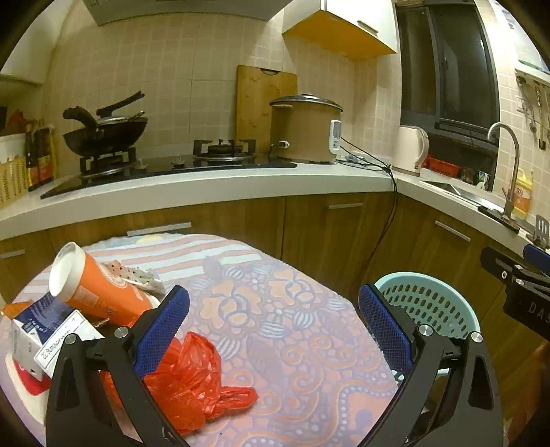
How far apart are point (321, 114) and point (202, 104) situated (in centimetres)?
54.1

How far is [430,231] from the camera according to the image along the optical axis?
1.838ft

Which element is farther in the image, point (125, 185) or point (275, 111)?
point (275, 111)

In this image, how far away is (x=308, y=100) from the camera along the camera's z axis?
585mm

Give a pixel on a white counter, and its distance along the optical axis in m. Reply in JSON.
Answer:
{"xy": [206, 186], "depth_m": 0.396}

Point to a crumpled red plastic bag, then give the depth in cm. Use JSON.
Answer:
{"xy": [193, 375], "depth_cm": 12.0}

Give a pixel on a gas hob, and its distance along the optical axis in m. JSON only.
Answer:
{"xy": [220, 155], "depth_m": 0.627}

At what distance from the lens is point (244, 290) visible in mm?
273

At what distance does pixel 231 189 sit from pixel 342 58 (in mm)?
1210

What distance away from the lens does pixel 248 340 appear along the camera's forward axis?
0.205 m

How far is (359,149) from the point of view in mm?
1155

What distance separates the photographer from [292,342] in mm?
207

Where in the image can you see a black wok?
(103, 131)

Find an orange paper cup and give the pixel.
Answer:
(96, 289)

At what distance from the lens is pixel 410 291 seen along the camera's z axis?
411 mm

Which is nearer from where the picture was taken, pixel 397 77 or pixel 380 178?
pixel 380 178

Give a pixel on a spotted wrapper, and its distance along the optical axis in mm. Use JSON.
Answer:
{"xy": [134, 272], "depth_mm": 204}

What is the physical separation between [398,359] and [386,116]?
4.449 feet

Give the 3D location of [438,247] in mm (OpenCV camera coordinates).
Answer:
(537, 64, 537)

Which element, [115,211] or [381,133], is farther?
[381,133]

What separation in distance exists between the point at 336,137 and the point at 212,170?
1.459 feet

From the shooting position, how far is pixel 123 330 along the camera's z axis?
0.061 m

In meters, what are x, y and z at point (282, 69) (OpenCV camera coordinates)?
(0.038, -0.804, 0.854)
